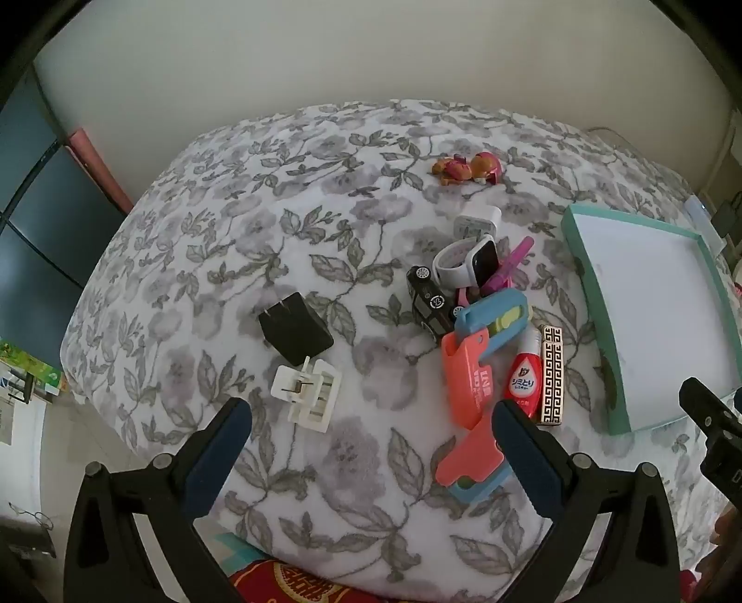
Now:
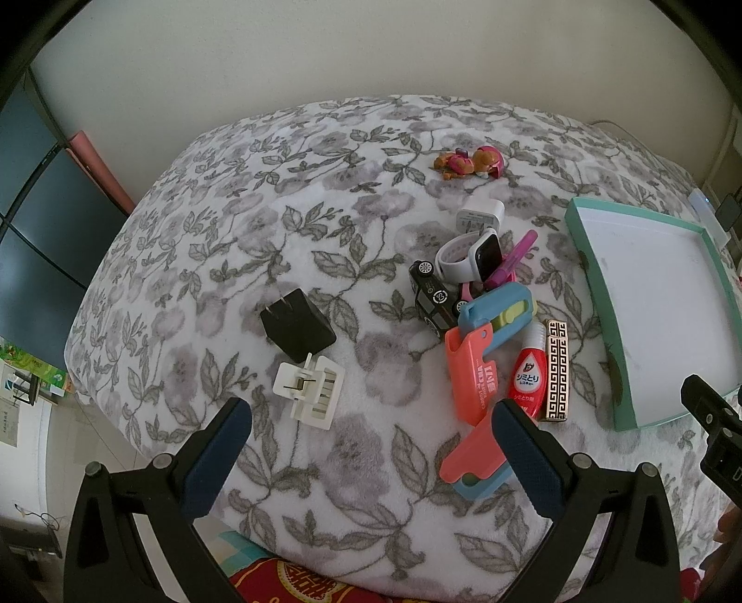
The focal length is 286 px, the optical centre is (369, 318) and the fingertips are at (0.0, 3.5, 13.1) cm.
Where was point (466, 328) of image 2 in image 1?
[463, 333]
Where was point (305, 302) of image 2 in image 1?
[304, 305]
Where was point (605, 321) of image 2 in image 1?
[600, 327]
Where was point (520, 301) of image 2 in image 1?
[516, 306]
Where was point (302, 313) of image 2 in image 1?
[300, 317]
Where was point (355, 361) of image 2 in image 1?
[351, 364]
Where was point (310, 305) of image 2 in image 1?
[308, 308]
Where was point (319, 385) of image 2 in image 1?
[317, 388]
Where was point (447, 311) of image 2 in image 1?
[444, 316]
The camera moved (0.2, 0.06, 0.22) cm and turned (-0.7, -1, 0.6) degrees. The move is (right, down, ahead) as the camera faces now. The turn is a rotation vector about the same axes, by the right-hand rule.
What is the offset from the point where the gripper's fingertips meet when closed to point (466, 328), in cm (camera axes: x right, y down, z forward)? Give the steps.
In image 1: (463, 333)
Lens distortion: small
Corrected for the turn = (463, 333) rotated by (0.7, 1, -0.6) degrees = (469, 329)
Disparity in x = 469 - 466 = 3 px, too small to triangulate
Depth by eye ≈ 17.7 cm
Right of the camera ≈ 6.3 cm
Down from the camera ≈ 0.6 cm
From the fingertips = (right, down, depth) - fingertips = (6.3, 0.6, 17.7) - (0.0, 3.5, 13.1) = (6.3, -2.9, 4.6) cm
Between the fingers? no
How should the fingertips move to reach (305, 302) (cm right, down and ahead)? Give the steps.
In image 1: (304, 305)
Lens distortion: small
Corrected for the turn = (304, 305) rotated by (0.7, 1, -0.6) degrees = (309, 302)
Disparity in x = 309 - 305 = 4 px, too small to triangulate
Depth by eye ≈ 20.4 cm
Right of the camera = (x - centre x) * depth / focal length = (305 - 369) * 20.4 / 286 = -4.6 cm
Down from the camera = (y - centre y) * depth / focal length = (302 - 318) * 20.4 / 286 = -1.1 cm
From the fingertips = (right, down, depth) - fingertips = (-4.6, -1.1, 20.4) - (0.0, 3.5, 13.1) = (-4.6, -4.6, 7.3) cm
Between the fingers? no
